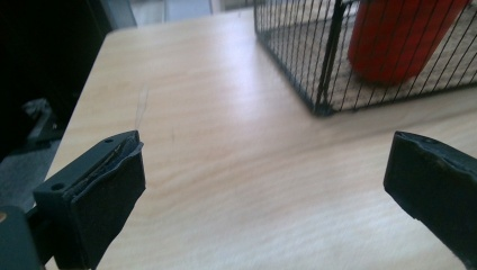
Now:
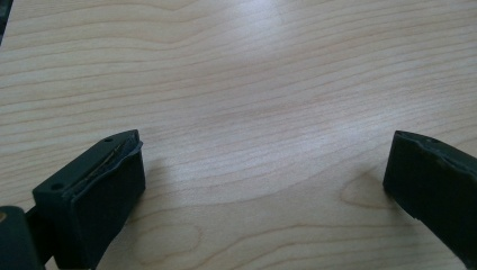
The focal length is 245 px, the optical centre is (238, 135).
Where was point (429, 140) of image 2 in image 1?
on the gripper
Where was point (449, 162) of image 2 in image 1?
on the gripper
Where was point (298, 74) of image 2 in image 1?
[245, 241]
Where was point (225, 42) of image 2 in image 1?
[191, 213]
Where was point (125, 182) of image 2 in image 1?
on the gripper
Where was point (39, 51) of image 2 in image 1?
hidden
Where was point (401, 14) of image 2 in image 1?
[326, 179]
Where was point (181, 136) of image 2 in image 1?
out of view
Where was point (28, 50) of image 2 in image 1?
hidden
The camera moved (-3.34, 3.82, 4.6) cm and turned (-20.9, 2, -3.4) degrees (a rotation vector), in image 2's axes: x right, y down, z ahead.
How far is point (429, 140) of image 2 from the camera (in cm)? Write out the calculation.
In image 1: it moves with the camera, so can't triangulate
Depth ≈ 7.3 cm
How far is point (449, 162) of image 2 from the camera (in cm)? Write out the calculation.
In image 1: it moves with the camera, so can't triangulate
Depth ≈ 6.3 cm
